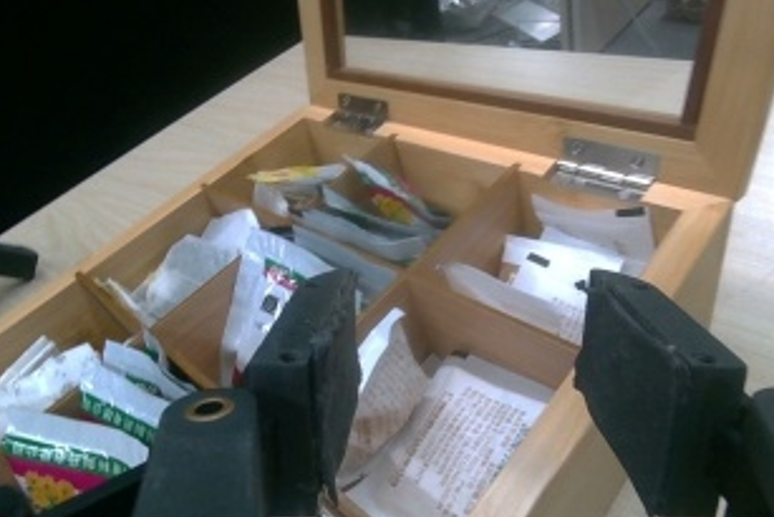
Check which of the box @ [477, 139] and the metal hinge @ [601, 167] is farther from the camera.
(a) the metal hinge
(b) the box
(b)
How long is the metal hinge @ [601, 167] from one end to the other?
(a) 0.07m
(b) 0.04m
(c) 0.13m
(b)
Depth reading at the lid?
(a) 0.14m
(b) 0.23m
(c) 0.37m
(b)
